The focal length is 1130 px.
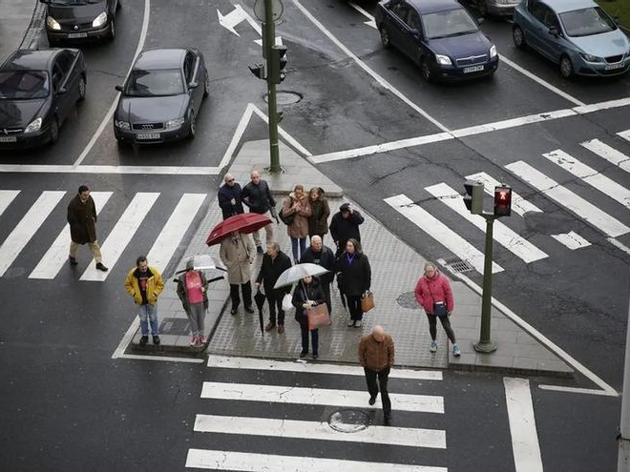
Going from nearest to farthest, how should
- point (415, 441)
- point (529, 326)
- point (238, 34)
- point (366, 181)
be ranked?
point (415, 441), point (529, 326), point (366, 181), point (238, 34)

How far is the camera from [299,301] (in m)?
17.5

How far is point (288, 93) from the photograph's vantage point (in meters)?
28.6

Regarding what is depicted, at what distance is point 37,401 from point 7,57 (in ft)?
55.2

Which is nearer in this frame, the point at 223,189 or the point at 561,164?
the point at 223,189

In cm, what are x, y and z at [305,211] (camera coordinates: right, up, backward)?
(-16, 43, -1973)

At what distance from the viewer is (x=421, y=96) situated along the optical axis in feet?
92.7

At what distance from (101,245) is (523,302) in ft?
26.6

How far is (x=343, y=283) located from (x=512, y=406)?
343 cm

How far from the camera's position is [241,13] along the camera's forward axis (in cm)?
3397

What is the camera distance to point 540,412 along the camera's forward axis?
53.9 feet

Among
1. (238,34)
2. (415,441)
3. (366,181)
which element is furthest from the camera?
(238,34)

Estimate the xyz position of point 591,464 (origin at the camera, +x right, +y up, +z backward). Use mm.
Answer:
(3731, -3093, -15250)

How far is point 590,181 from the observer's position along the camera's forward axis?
78.4ft

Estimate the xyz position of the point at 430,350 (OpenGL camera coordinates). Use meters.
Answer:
(1.84, -1.83, -18.09)

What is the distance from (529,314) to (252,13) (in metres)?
17.6

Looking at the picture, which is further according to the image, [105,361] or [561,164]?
[561,164]

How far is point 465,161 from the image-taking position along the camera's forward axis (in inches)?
980

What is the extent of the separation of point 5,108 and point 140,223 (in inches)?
228

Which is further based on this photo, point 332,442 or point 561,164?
point 561,164

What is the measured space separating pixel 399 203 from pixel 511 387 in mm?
6901

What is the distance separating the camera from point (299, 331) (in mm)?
18766

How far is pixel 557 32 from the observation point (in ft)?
96.0
